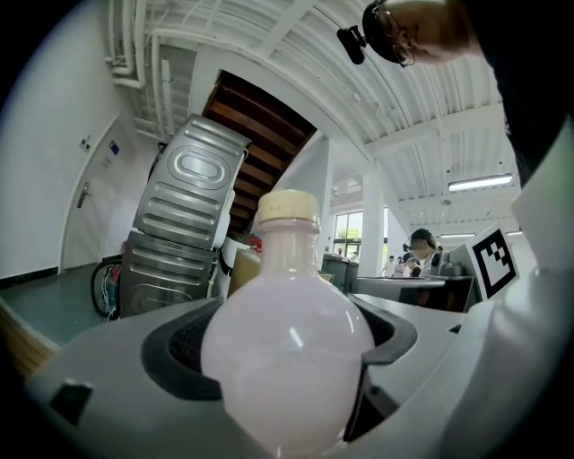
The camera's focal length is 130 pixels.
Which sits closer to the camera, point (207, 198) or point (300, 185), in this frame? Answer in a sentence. Point (207, 198) is closer to the camera.
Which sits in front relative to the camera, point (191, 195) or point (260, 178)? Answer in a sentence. The nearer one is point (191, 195).
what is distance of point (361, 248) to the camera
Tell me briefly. Approximately 1.64 m.
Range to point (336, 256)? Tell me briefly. Approximately 1.43 m.
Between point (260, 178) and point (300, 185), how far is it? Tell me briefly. 0.61 m or so.
